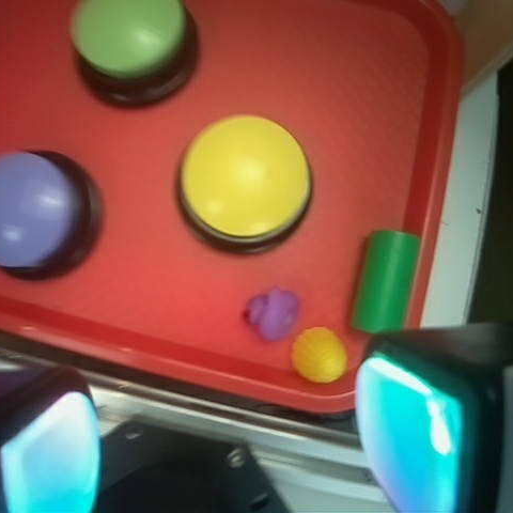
An arm moving in from the image's left side grabs the first object it reaches horizontally. Which is it, the purple button at (19,207) or the purple toy at (274,313)?
the purple button
To guide a person at the camera from the purple toy at (274,313) to the purple button at (19,207), do I say go right or left?
left
Scanned at equal distance, which of the purple button at (19,207) or the purple toy at (274,313) would fill more pixels of a time-of-flight sensor's image?
the purple button
If the purple button at (19,207) were used as a stand-in for the size of the purple toy at (274,313), would that underestimate or overestimate the size of the purple toy at (274,313)?
overestimate
